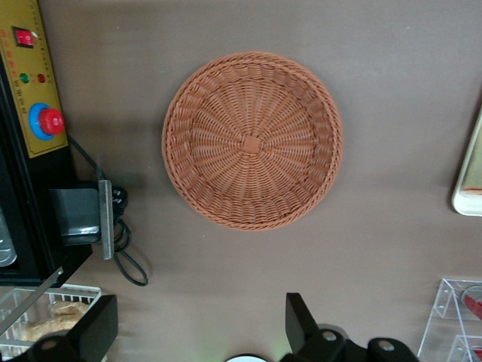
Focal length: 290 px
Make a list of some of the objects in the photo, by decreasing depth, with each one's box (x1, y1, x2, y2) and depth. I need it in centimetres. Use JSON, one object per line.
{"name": "bread", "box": [20, 301, 88, 342], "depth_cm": 65.3}
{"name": "brown wicker basket", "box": [163, 52, 343, 230], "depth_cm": 51.5}
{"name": "black and yellow machine", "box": [0, 0, 118, 361], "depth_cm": 48.7}

